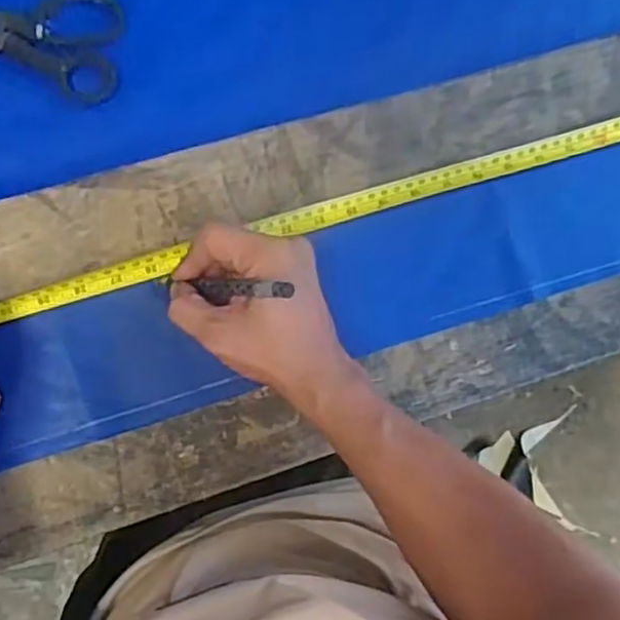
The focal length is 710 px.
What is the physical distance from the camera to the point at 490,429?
145.2 cm

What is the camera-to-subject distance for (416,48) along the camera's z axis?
0.567 m

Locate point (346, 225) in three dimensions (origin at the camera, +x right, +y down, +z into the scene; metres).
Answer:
(0.024, -0.058, 0.534)

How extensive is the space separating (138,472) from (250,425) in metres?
0.087

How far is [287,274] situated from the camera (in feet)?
1.396

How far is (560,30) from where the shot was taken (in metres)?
0.600

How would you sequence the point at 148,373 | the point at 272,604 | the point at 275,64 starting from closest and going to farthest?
the point at 272,604, the point at 148,373, the point at 275,64

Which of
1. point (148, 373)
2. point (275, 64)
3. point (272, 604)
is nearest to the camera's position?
point (272, 604)

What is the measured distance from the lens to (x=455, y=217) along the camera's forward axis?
1.830 ft

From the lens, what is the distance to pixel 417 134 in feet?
1.843

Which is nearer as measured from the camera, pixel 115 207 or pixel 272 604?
pixel 272 604

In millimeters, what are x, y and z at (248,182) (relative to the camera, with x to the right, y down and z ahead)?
(-46, -88, 526)

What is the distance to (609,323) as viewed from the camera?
0.576 m

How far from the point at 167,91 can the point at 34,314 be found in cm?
18.5

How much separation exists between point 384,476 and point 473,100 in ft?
1.028

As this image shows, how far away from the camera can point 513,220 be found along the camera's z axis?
56.4cm

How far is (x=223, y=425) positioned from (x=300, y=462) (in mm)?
62

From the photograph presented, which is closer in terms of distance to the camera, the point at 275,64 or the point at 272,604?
the point at 272,604

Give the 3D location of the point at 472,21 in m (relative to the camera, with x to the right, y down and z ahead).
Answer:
(0.117, -0.210, 0.580)

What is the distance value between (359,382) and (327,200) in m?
0.158

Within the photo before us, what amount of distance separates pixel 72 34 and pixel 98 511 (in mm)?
327

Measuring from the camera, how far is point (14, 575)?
3.993 ft
